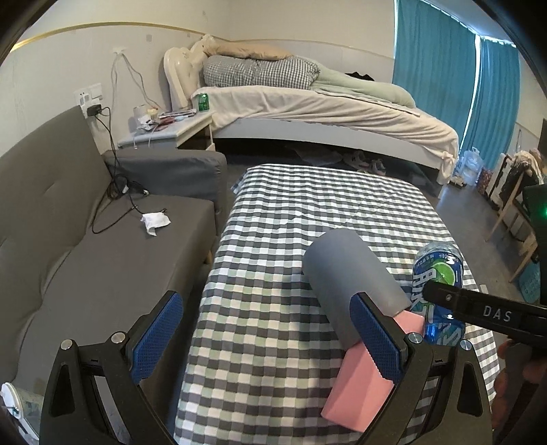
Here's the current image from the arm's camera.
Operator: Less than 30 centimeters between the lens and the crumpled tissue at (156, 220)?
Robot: no
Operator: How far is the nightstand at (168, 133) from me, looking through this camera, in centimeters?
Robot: 79.8 centimeters, roughly.
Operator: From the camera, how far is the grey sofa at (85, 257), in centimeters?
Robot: Roughly 48.8 centimeters.
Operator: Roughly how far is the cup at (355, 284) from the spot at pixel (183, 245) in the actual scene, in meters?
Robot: Roughly 0.492 meters.
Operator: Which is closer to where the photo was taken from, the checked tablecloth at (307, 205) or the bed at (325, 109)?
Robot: Looks like the checked tablecloth.
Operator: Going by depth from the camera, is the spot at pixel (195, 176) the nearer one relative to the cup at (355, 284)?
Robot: no
